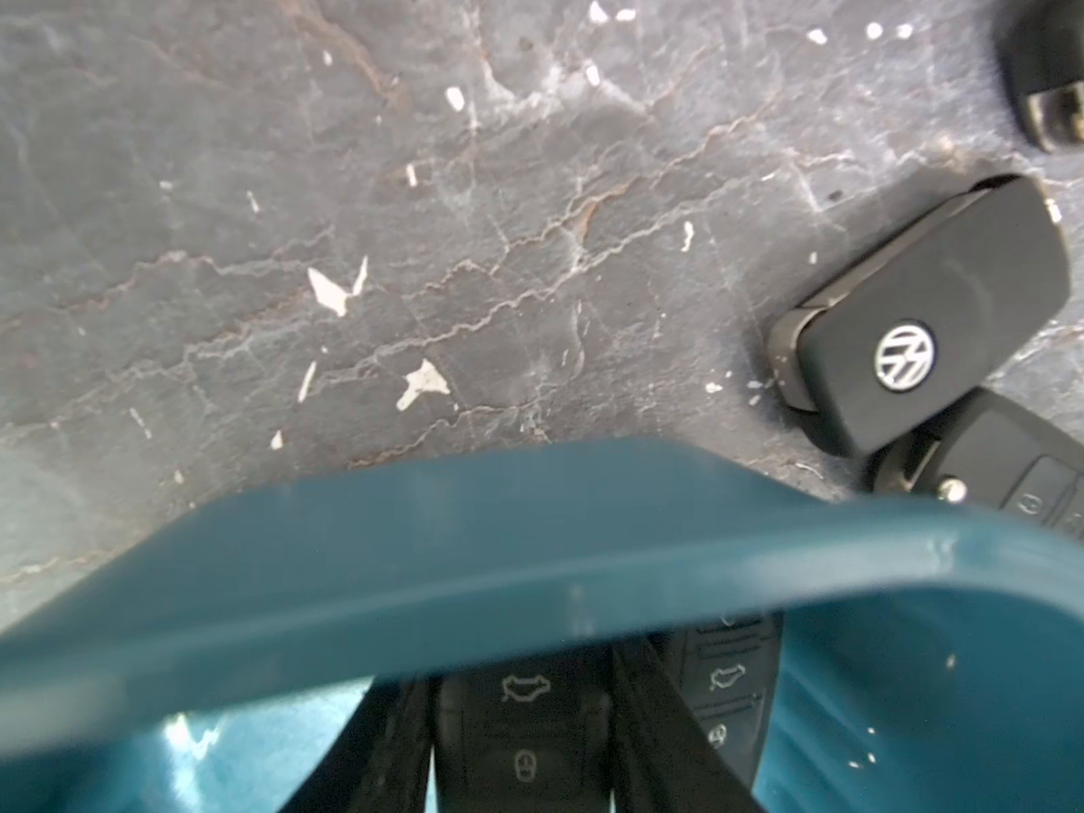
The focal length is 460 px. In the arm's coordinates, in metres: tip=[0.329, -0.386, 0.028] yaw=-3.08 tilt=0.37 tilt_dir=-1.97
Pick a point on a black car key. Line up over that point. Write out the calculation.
Black car key: at (526, 765)
Spot straight below the gripper: (520, 647)
Gap right in the image ≈ -0.003 m
Gap up in the image ≈ -0.003 m
Image right, in the arm's axes = (cos(yaw), sin(yaw)) = (cos(-3.08), sin(-3.08)) = (-0.998, -0.062)
Image up, in the arm's axes = (-sin(yaw), cos(yaw)) = (0.062, -0.998)
Move = gap right · image right + gap up · image up = -0.003 · (-0.998, -0.062) + (-0.003) · (0.062, -0.998) = (0.003, 0.003) m
New position = tip + move = (0.329, -0.386) + (0.003, 0.003) = (0.332, -0.383) m
Length of the move = √(0.003² + 0.003²) = 0.004 m
Lined up before the move (within 0.02 m)? 0.004 < 0.02, so yes
